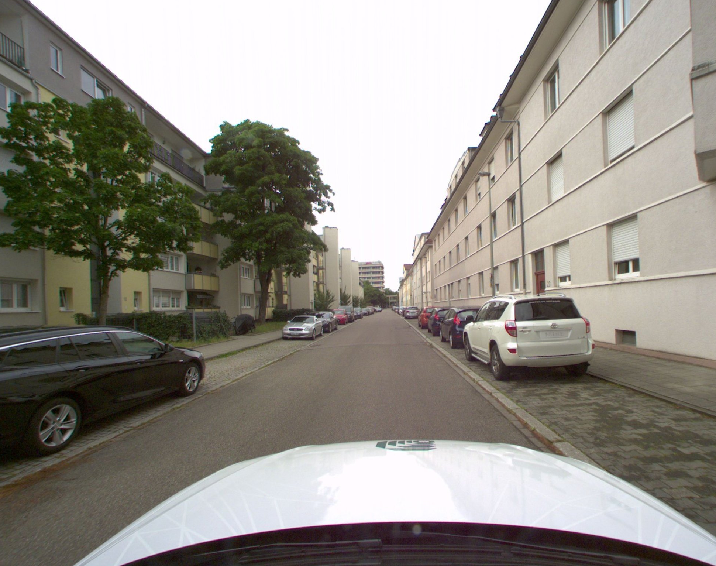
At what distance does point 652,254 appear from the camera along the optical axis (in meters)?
7.36

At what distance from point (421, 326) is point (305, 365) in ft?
54.6

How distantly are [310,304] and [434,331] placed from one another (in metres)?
26.4

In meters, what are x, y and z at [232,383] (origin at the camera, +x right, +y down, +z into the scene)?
(-2.76, 2.23, 8.24)

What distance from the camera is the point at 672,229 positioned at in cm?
679

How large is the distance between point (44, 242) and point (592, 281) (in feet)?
60.9

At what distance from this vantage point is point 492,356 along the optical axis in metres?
7.07

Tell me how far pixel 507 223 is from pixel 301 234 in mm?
15262

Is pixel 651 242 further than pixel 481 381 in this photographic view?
Yes

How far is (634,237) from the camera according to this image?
816 centimetres

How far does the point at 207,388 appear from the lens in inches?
315

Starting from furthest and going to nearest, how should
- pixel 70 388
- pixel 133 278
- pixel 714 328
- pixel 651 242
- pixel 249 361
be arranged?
pixel 133 278 → pixel 249 361 → pixel 651 242 → pixel 714 328 → pixel 70 388

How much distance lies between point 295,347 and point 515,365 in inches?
435

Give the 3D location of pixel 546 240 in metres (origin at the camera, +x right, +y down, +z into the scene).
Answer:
(7.01, -1.56, 12.69)

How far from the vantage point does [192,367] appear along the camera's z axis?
24.9 feet

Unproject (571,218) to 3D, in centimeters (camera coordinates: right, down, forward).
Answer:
(684, -204, 1089)

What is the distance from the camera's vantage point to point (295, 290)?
42515 mm

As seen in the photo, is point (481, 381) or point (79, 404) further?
point (481, 381)

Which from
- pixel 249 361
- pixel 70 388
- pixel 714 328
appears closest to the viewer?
pixel 70 388

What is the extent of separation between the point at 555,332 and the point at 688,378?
2.31 metres

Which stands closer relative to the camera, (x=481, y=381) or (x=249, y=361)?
(x=481, y=381)

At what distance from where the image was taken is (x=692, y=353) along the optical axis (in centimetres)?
626

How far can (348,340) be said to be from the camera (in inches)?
689
